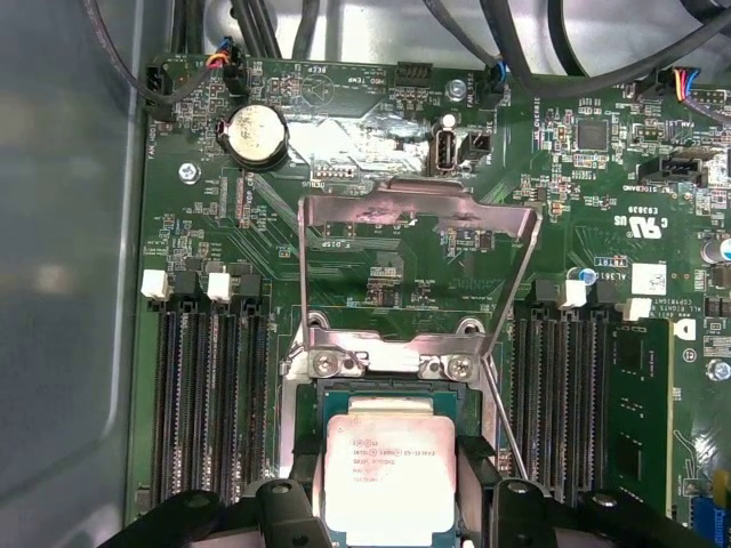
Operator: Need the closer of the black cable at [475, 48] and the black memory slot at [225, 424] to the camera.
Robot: black cable
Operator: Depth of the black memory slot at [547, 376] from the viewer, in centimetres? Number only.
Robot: 16.1
